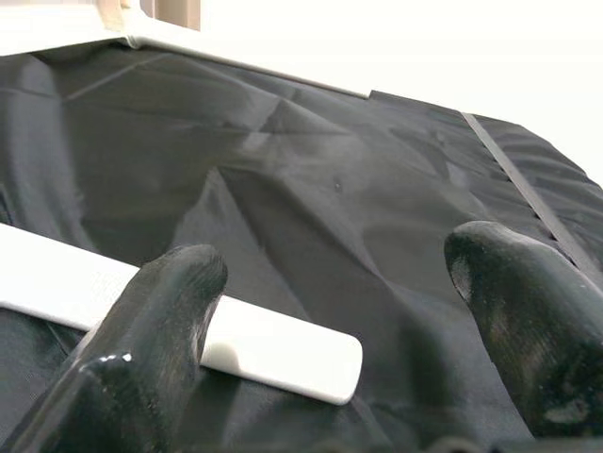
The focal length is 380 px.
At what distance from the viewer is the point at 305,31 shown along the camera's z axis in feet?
2.033

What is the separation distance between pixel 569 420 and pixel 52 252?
14.5cm

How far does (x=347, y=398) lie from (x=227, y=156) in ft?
0.588

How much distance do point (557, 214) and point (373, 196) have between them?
183 mm

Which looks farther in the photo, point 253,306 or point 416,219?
point 416,219

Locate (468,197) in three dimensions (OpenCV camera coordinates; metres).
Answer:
(0.132, -0.016, 0.304)

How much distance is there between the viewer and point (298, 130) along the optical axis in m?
0.339

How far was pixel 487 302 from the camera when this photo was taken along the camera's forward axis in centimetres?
8.2

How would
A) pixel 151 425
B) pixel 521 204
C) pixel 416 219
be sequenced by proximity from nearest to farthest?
pixel 151 425, pixel 416 219, pixel 521 204

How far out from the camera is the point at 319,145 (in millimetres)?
321

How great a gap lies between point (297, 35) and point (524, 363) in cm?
64.3

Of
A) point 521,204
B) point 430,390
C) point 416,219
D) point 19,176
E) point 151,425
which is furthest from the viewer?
point 521,204

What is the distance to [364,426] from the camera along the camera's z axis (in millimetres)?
117

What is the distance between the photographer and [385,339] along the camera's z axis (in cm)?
14.2

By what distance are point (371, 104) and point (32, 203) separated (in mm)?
470

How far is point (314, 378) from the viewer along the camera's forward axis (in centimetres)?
11.9

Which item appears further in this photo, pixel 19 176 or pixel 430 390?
pixel 19 176

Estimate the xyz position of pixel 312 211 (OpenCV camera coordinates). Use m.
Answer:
(0.006, -0.003, 0.214)

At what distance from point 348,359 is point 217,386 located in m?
0.042

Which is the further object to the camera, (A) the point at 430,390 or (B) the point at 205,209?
(B) the point at 205,209

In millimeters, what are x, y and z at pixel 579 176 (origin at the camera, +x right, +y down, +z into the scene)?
(310, -46, 427)

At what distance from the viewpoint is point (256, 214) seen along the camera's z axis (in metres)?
0.197

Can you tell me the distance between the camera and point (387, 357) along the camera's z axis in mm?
136
